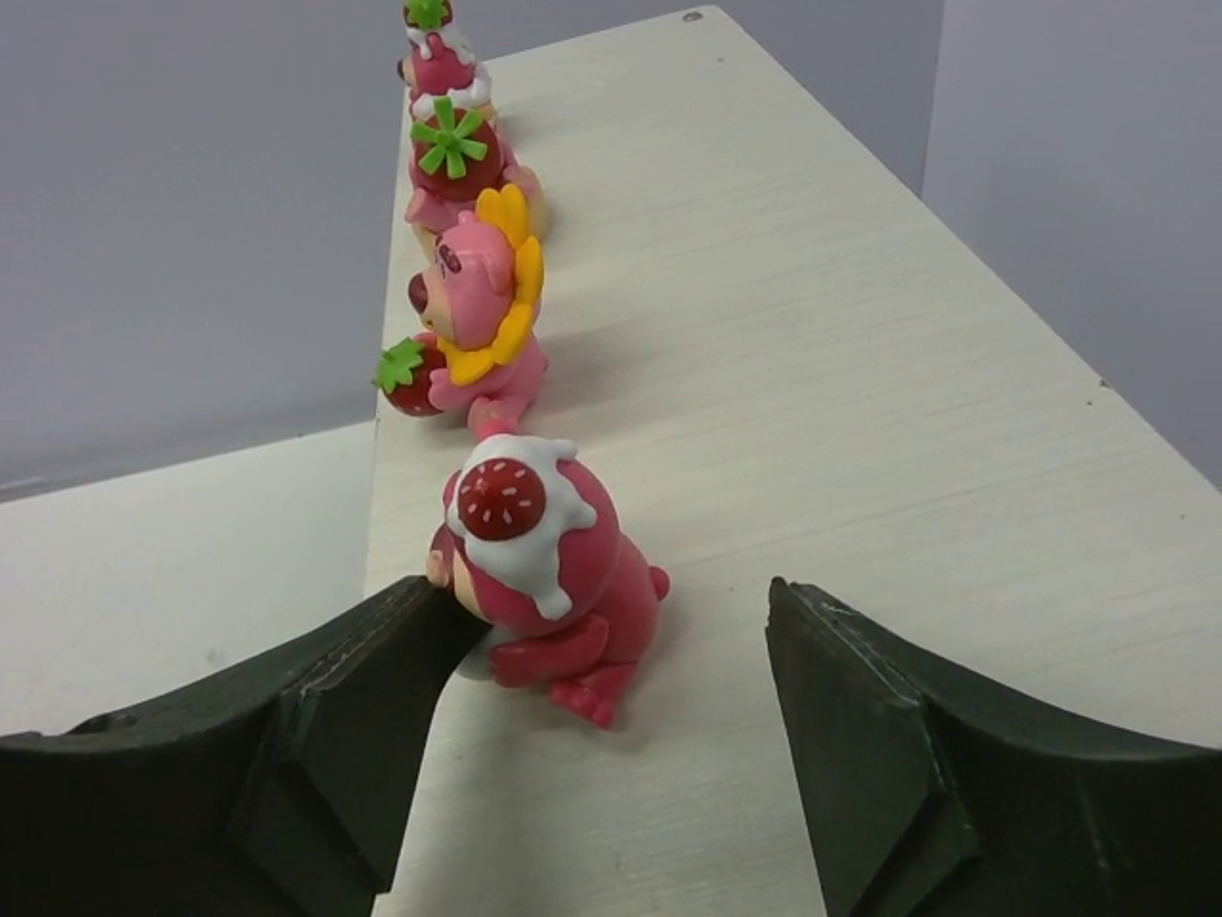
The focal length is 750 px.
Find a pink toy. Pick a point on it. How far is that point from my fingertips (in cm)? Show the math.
Where the fingertips would meet: at (592, 551), depth ~ 14.9 cm
Pink toy: at (443, 67), depth ~ 29.3 cm
Forward = object depth - fingertip depth = 29.3 - 14.9 = 14.4 cm
Right of the fingertips ~ -6.1 cm
Down from the fingertips ~ -17.1 cm
Distance = sqrt(forward**2 + right**2 + down**2) = sqrt(14.4**2 + (-6.1)**2 + (-17.1)**2) = 23.2 cm
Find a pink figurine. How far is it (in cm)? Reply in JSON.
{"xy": [531, 553], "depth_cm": 11.2}
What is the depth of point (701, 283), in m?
0.237
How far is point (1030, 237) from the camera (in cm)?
54.5
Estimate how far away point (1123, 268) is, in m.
0.457
